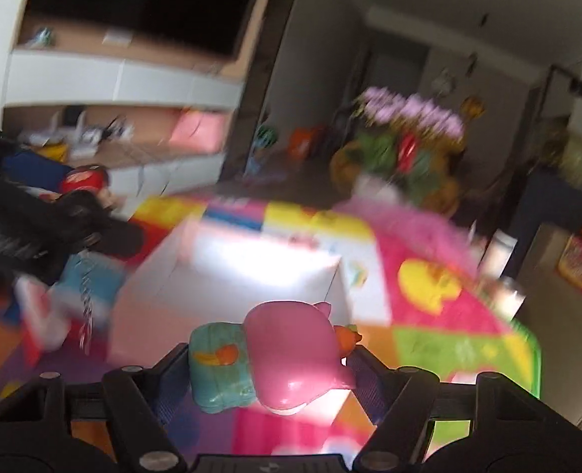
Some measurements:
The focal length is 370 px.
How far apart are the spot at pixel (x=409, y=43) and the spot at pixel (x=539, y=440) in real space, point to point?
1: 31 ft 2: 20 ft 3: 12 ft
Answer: 2
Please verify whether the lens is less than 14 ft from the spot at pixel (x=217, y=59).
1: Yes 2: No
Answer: 1
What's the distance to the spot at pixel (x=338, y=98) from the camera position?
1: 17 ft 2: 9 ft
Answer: 1
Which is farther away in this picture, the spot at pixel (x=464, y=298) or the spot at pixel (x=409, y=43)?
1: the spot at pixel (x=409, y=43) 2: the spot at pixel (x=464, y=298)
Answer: 1
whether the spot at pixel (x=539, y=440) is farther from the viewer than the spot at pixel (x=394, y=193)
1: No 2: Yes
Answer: 1
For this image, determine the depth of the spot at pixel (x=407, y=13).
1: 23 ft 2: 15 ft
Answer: 2
